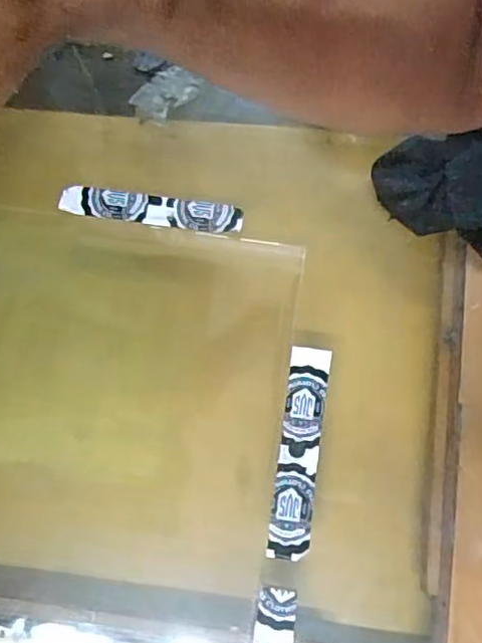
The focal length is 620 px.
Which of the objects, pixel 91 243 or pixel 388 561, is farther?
pixel 91 243

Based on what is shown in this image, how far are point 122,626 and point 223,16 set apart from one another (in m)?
0.425

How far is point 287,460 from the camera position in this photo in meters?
0.483

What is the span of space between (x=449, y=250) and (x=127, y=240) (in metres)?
0.282

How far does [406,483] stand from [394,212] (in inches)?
8.91

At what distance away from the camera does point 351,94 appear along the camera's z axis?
274mm

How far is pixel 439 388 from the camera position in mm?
494

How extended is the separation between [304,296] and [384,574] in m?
0.238

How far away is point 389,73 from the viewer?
27.5 cm

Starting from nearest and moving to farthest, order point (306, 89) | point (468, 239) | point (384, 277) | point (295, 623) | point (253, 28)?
point (253, 28) → point (306, 89) → point (295, 623) → point (468, 239) → point (384, 277)

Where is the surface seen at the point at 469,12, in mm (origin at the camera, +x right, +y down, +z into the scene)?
(105, -141, 277)

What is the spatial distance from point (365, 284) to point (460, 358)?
4.29 inches

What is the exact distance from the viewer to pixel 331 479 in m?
0.524

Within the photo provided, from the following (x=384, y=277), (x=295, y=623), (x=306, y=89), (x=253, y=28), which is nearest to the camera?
(x=253, y=28)

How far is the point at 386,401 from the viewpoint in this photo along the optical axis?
0.535 meters

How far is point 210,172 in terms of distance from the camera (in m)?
0.578

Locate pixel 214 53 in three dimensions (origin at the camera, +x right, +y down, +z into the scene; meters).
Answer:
(-0.009, -0.095, 0.216)

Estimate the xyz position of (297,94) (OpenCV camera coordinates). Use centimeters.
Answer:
(2.4, -9.6, 25.7)

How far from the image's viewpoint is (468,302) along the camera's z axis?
0.503 m

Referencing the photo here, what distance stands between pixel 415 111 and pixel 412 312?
0.885 feet

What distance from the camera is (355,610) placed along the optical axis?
1.623 ft

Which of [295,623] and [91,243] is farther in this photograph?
[91,243]

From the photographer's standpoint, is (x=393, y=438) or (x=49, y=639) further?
(x=393, y=438)
